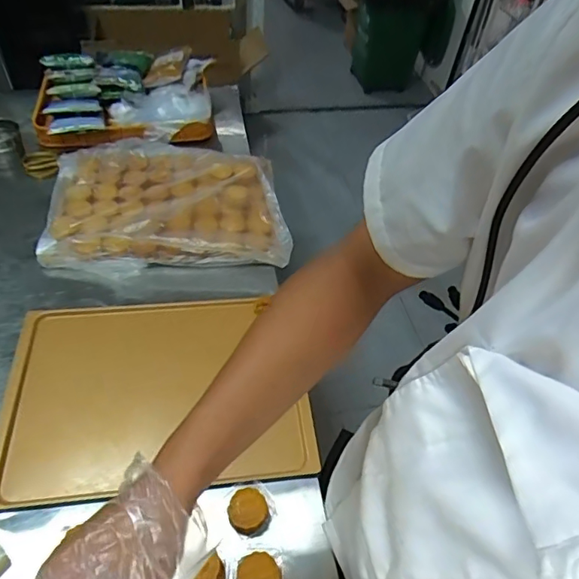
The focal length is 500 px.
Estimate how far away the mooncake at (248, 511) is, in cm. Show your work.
Edges: (248, 486), (248, 535)
True span ~ 6.1 cm
Span in pixels = 535 - 486 = 49 px
Distance from the camera = focal length * true span / span in pixels = 500 * 6.1 / 49 = 62.2 cm
